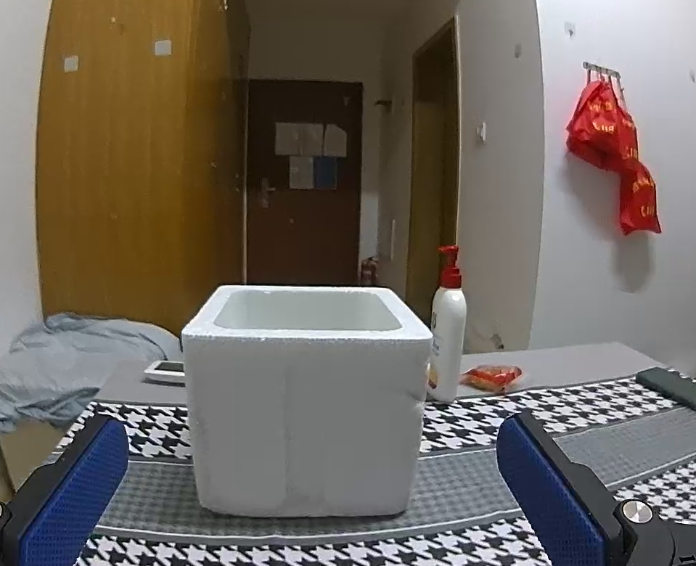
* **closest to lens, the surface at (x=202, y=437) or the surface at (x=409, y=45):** the surface at (x=202, y=437)
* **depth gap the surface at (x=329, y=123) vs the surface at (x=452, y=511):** 3.55 meters
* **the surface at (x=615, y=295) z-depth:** 1.63 meters
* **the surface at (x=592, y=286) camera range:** 1.61 meters
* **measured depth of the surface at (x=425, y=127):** 2.93 meters
